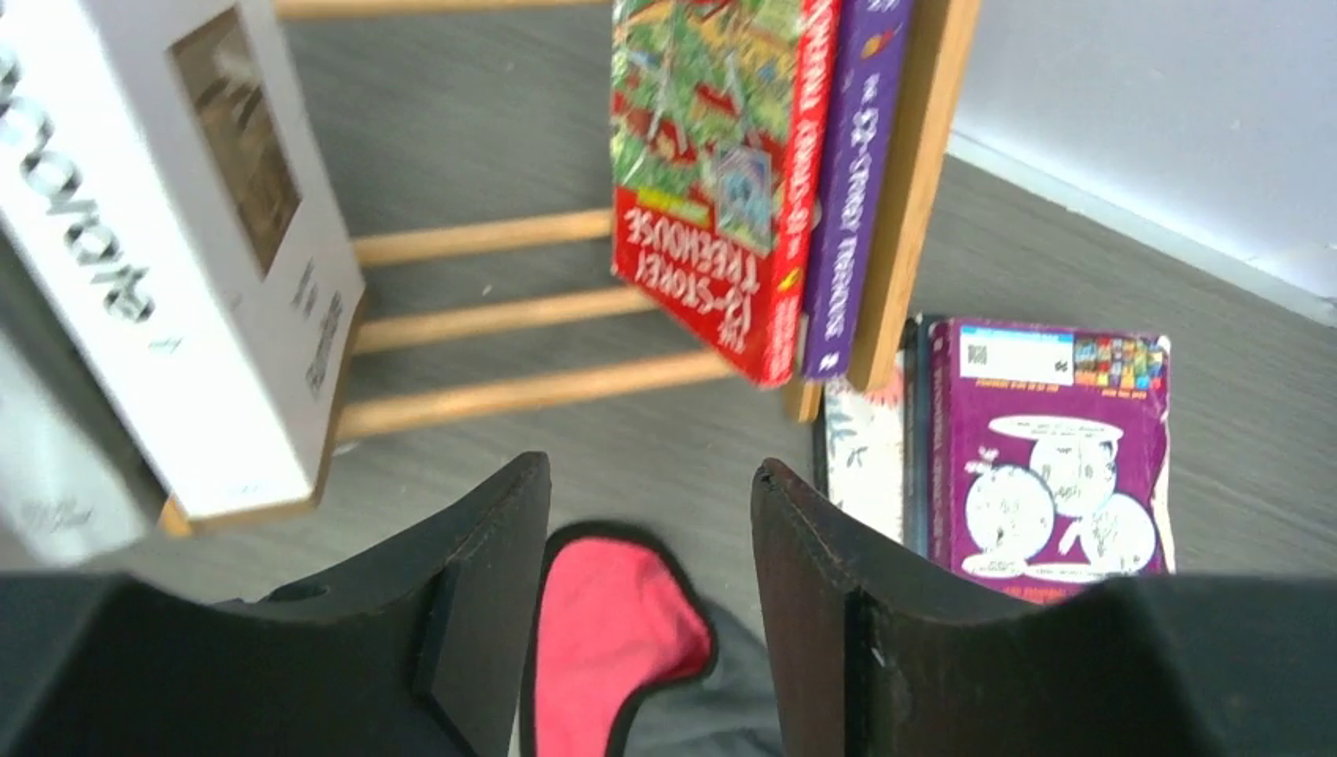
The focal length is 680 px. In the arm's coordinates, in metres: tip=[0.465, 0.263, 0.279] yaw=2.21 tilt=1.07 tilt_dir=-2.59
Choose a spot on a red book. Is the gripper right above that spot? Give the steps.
Red book: at (718, 175)
Where the gripper would land: (581, 501)
Error right in the picture ≈ 0.045 m
Error up in the picture ≈ 0.130 m
Picture right, in the arm's axes = (cos(yaw), sin(yaw)) = (cos(2.21), sin(2.21)) = (-0.597, 0.803)
Picture up, in the arm's axes = (-sin(yaw), cos(yaw)) = (-0.803, -0.597)
Move = error right × picture right + error up × picture up = 0.045 × (-0.597, 0.803) + 0.130 × (-0.803, -0.597) = (-0.131, -0.041) m
Goal = tip + move = (0.465, 0.263) + (-0.131, -0.041) = (0.334, 0.222) m
Distance to move = √((-0.131)² + (-0.041)²) = 0.137 m
Lined up (within 0.02 m)? 0.137 ≥ 0.02, so no
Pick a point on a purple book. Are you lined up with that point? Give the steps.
Purple book: at (860, 160)
Where the gripper would land: (581, 501)
Error right in the picture ≈ 0.087 m
Error up in the picture ≈ 0.116 m
Picture right, in the arm's axes = (cos(yaw), sin(yaw)) = (cos(2.21), sin(2.21)) = (-0.597, 0.803)
Picture up, in the arm's axes = (-sin(yaw), cos(yaw)) = (-0.803, -0.597)
Move = error right × picture right + error up × picture up = 0.087 × (-0.597, 0.803) + 0.116 × (-0.803, -0.597) = (-0.145, 0.001) m
Goal = tip + move = (0.465, 0.263) + (-0.145, 0.001) = (0.320, 0.264) m
Distance to move = √((-0.145)² + 0.001²) = 0.145 m
Lined up (within 0.02 m)? 0.145 ≥ 0.02, so no
